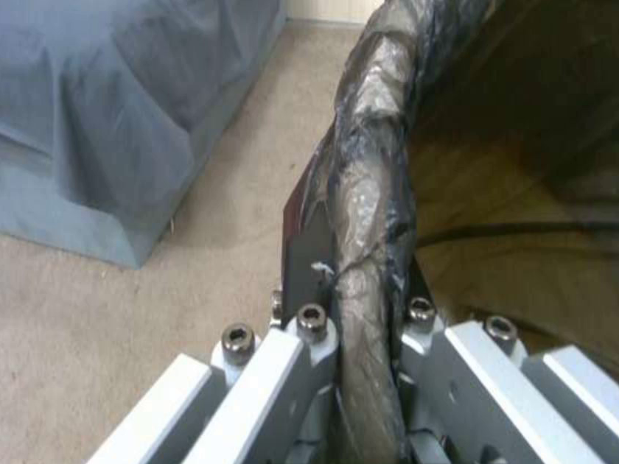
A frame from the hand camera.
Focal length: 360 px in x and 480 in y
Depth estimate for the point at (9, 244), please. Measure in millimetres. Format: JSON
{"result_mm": 608}
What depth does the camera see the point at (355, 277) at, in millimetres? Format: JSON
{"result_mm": 107}
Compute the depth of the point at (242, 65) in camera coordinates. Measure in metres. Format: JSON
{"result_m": 0.669}
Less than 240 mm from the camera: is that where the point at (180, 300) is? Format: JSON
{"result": false}
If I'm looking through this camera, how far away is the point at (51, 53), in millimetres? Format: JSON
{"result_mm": 356}
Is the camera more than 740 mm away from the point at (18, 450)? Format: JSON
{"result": false}
